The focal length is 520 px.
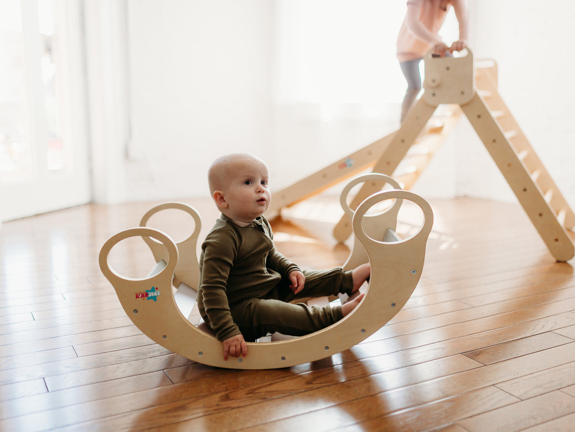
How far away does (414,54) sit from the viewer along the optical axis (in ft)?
7.65

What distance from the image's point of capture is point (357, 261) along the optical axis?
4.86 ft

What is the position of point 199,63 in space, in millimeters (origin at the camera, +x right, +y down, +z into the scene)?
(-603, -1038, 3515)

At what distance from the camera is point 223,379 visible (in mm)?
1011

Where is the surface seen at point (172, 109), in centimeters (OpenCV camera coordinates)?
(-78, -72, 348)

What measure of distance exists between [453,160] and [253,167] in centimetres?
280

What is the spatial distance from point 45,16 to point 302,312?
2620 mm

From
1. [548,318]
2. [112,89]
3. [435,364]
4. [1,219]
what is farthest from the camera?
[112,89]

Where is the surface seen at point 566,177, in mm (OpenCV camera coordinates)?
(1643, -225, 3081)

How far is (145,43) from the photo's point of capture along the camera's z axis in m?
3.33

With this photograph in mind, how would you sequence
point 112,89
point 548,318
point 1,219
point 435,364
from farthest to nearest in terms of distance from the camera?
point 112,89, point 1,219, point 548,318, point 435,364

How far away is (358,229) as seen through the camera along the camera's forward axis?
1.00 metres

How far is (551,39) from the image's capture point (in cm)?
308

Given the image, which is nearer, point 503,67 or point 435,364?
point 435,364

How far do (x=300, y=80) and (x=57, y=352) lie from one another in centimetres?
275

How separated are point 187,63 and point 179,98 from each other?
246 millimetres

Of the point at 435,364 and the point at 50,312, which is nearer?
the point at 435,364

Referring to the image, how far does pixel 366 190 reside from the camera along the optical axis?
2.06 metres

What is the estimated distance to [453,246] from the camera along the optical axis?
2.17 meters

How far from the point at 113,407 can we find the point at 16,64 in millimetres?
2370

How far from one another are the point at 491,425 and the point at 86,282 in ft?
4.11

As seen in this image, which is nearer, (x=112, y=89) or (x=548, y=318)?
(x=548, y=318)

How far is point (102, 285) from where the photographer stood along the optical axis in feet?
5.29
